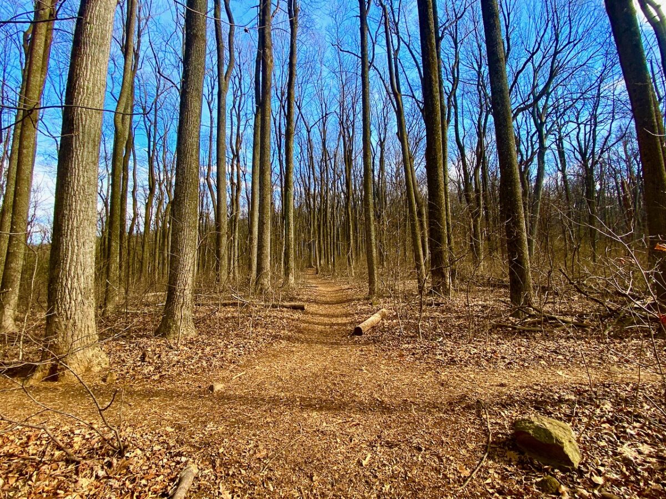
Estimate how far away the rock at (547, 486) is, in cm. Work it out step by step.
Edges: (536, 484), (560, 484)
Physical span ≈ 16.6 cm
Span in the image = 560 - 536 = 24 px
Focal length ≈ 310 px
Depth = focal length × physical span / span in the image = 310 × 16.6 / 24 = 214.4 cm
